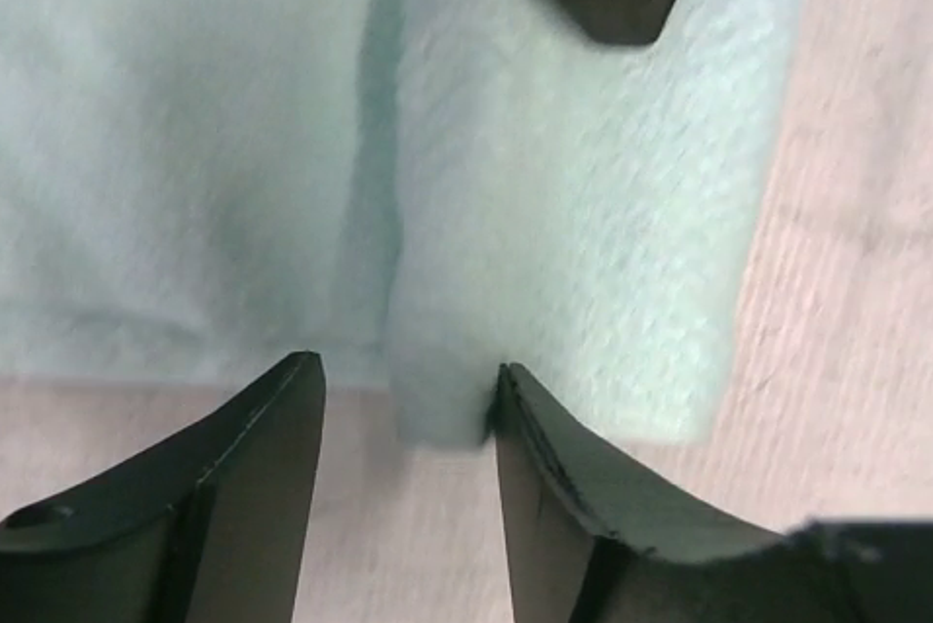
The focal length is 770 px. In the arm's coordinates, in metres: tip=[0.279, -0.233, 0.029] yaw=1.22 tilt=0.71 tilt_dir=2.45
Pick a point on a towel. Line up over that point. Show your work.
Towel: at (190, 96)
Spot straight below the gripper: (403, 375)
Offset right in the picture ≈ -0.037 m
Offset up in the picture ≈ 0.054 m
Picture right, in the arm's axes = (cos(yaw), sin(yaw)) = (cos(1.22), sin(1.22)) = (0.344, 0.939)
Picture up, in the arm's axes = (-sin(yaw), cos(yaw)) = (-0.939, 0.344)
Move = offset right * picture right + offset up * picture up = -0.037 * (0.344, 0.939) + 0.054 * (-0.939, 0.344) = (-0.063, -0.016) m
New position = tip + move = (0.279, -0.233) + (-0.063, -0.016) = (0.216, -0.249) m
Distance to move = sqrt((-0.063)^2 + (-0.016)^2) = 0.065 m
Lined up before the move (within 0.02 m)? 0.065 >= 0.02, so no
